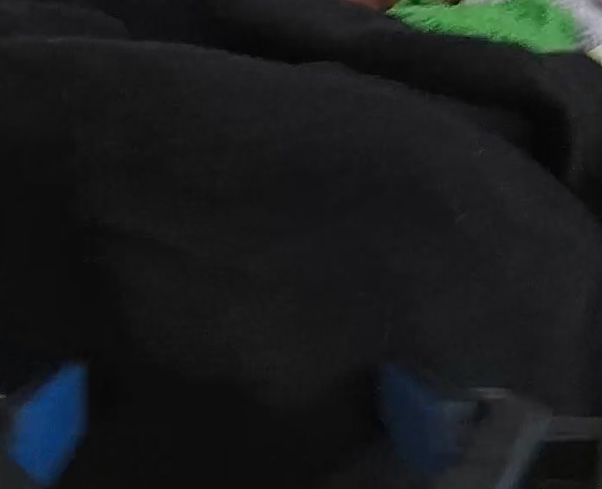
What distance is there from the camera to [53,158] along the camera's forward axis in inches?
6.16

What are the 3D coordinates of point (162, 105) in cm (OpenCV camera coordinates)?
(-3.4, -3.4, 15.6)

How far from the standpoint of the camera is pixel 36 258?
0.16 metres

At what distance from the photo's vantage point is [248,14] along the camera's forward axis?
23.7 centimetres

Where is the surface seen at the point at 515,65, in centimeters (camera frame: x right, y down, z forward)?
(8.1, -6.6, 22.8)

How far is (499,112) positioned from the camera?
8.92 inches

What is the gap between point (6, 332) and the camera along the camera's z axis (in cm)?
16.1

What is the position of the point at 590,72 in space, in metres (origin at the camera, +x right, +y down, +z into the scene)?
(0.122, -0.070, 0.247)

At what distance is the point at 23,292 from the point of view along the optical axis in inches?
6.30

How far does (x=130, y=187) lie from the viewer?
15.6cm

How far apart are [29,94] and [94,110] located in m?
0.02

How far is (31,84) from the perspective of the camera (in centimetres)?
15.6

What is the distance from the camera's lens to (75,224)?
6.18 inches
